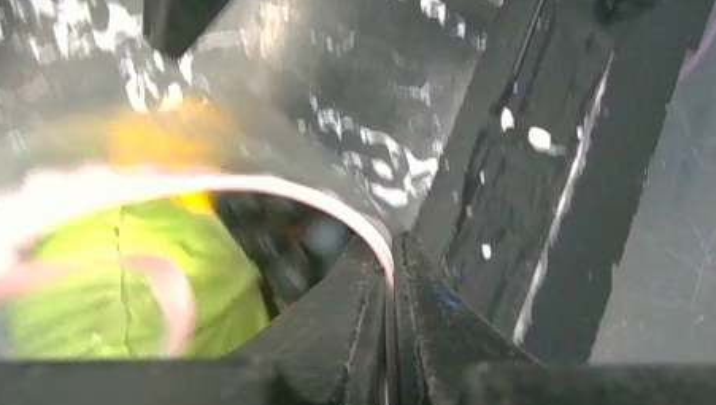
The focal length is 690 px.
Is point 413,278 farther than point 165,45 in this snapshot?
No

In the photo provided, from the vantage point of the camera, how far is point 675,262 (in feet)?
1.63

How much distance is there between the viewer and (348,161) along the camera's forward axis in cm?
48.0

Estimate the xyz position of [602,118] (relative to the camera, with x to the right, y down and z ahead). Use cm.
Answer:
(18.3, -6.3, 49.9)

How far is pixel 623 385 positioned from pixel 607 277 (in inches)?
19.20

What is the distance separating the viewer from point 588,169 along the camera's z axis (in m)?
0.49

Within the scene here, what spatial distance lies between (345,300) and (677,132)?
0.48 meters

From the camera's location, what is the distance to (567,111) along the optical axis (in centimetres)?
49.9

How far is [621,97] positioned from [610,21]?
0.06 metres

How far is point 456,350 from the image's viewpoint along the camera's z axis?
8.1 centimetres

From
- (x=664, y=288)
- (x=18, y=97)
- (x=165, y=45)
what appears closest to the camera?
(x=165, y=45)

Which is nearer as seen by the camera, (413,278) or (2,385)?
(2,385)

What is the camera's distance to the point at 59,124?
0.46 m

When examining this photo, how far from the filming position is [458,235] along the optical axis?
485mm

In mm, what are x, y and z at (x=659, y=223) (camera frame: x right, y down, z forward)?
(224, 15, 497)

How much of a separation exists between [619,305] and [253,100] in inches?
11.74

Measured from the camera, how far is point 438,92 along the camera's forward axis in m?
0.49

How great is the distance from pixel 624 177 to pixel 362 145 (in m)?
0.20

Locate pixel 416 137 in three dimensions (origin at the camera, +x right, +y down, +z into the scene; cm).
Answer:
(4.2, -4.7, 48.6)

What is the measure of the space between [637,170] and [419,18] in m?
0.20

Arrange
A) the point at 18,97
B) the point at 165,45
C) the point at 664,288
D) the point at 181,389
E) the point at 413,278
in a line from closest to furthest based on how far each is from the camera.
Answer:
the point at 181,389 → the point at 413,278 → the point at 165,45 → the point at 18,97 → the point at 664,288

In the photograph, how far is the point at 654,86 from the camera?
50.5 cm

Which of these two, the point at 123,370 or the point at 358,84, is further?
the point at 358,84
